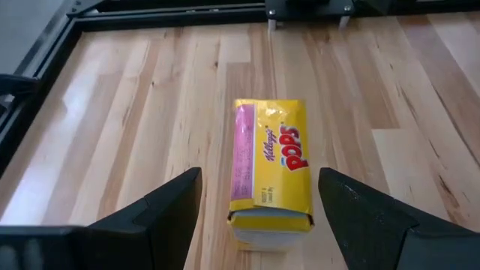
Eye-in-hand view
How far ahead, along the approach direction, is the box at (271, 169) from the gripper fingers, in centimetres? 0.5
